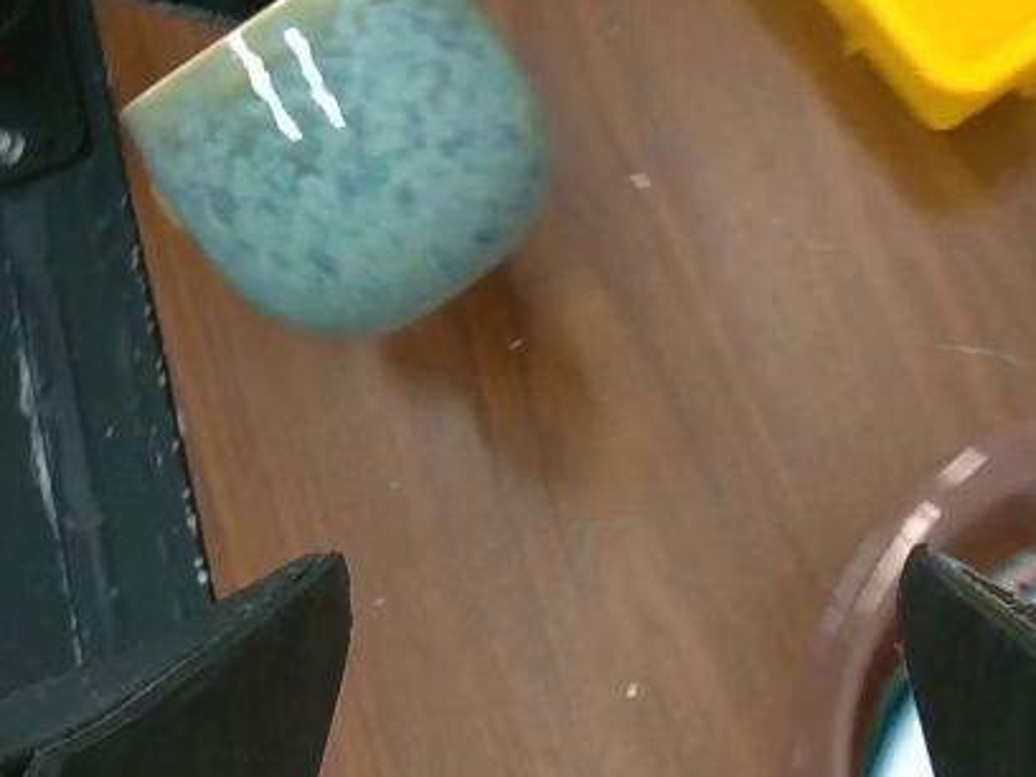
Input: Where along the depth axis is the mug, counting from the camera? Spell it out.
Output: Ten inches
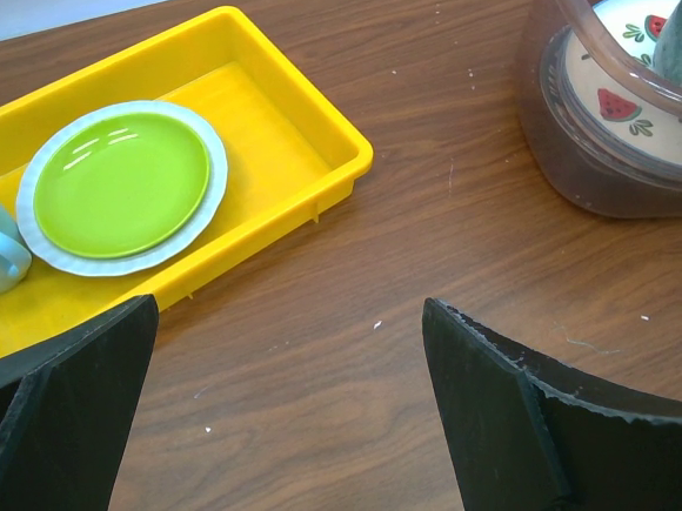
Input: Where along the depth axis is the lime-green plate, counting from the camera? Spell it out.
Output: Sixteen inches
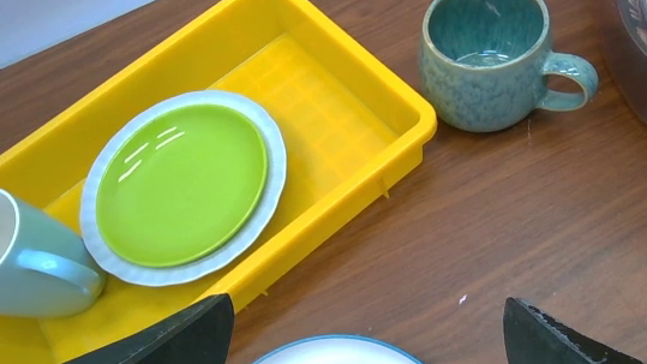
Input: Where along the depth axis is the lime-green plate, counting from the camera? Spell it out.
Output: Fifteen inches
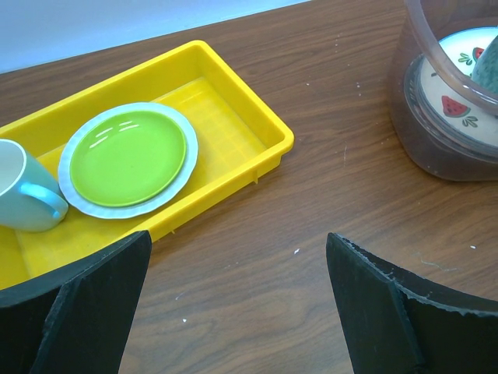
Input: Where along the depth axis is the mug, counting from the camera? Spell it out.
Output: Thirteen inches
